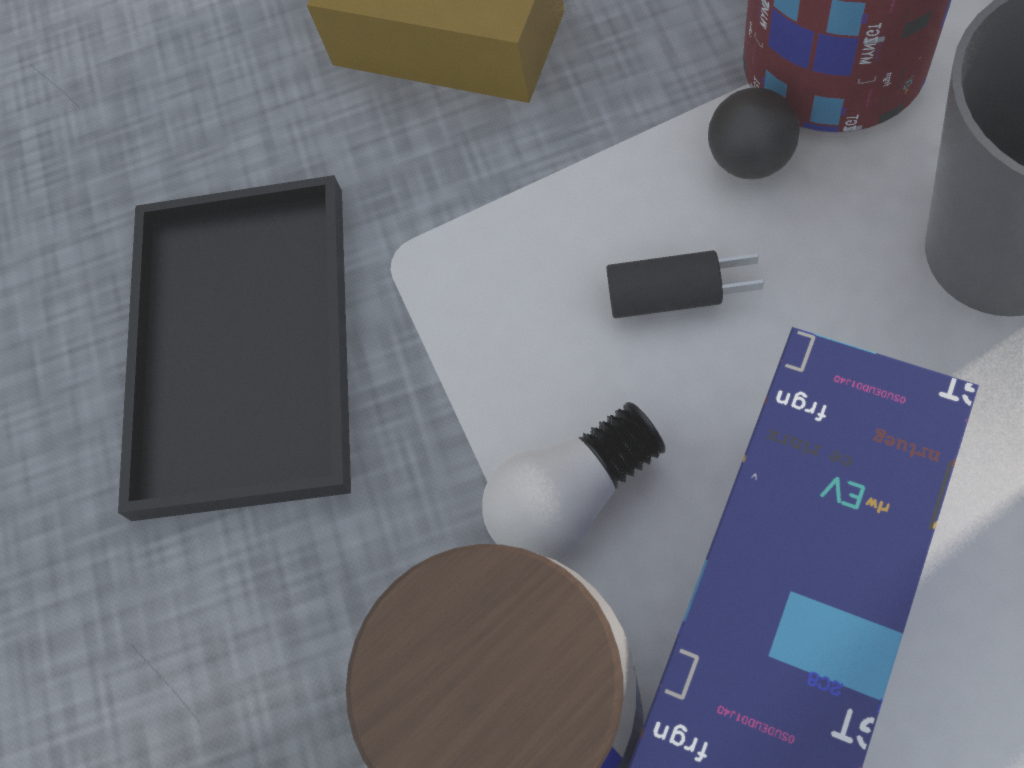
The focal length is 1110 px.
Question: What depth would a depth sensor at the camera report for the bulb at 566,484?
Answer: 42 centimetres

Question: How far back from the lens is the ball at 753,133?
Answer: 47 centimetres

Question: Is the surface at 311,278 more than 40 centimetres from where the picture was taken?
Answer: yes

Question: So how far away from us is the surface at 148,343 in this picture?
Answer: 51 centimetres

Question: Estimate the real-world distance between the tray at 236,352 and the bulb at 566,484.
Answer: 18 centimetres

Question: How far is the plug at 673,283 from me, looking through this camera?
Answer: 47 centimetres

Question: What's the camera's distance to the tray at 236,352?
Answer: 51 centimetres

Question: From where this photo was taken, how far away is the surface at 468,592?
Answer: 34 centimetres

